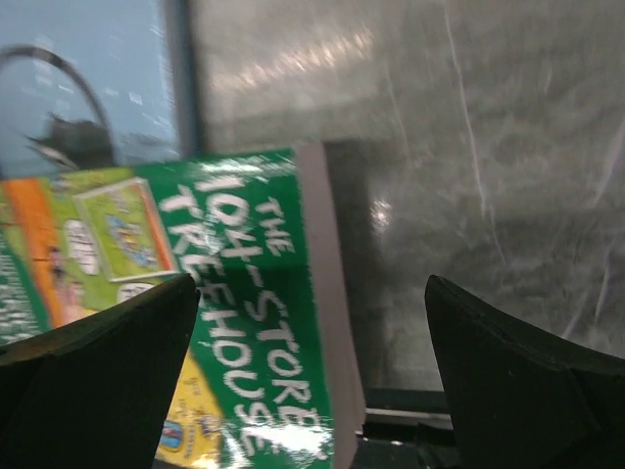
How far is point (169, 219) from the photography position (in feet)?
0.495

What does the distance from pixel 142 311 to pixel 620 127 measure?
15.1 centimetres

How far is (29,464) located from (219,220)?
86mm

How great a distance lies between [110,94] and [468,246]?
0.160 metres

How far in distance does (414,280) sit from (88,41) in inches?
6.59

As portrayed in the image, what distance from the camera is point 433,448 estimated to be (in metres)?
0.185

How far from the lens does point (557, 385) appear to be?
0.213 ft

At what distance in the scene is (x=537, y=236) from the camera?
0.456 ft

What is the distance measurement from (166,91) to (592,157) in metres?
0.156

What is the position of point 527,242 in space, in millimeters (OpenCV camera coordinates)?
(77, 3, 141)

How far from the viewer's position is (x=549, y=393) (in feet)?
0.220

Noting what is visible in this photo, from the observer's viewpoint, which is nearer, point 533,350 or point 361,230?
point 533,350

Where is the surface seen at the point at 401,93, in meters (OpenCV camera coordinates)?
(0.032, -0.050, 0.141)

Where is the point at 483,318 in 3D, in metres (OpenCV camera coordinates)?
(0.043, 0.021, 0.099)

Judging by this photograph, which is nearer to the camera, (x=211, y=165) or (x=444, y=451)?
(x=211, y=165)

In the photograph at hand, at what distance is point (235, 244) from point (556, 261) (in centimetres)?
11.4

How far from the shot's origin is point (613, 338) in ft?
0.460

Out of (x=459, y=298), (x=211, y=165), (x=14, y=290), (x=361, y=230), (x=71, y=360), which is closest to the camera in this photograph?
(x=71, y=360)

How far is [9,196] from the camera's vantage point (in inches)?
7.16

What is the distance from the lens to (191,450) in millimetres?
180

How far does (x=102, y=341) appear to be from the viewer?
8.9cm

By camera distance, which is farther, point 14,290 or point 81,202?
point 14,290

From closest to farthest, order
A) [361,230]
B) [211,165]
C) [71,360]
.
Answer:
[71,360]
[211,165]
[361,230]
